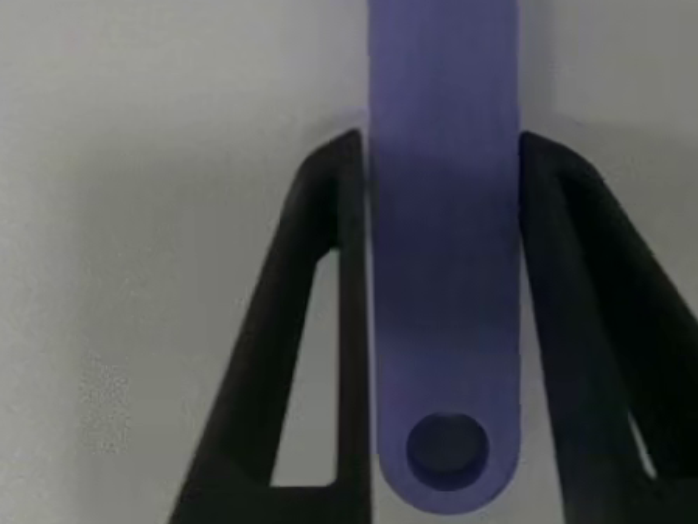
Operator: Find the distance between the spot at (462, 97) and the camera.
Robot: ~0.115 m.
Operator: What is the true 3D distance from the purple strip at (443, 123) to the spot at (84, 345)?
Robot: ~0.056 m.
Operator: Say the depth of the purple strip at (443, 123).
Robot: ~0.116 m.
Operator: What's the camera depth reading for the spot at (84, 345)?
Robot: ~0.134 m.
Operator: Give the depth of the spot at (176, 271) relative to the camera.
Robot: ~0.132 m.
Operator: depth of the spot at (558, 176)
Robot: ~0.113 m.
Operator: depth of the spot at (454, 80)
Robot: ~0.115 m.
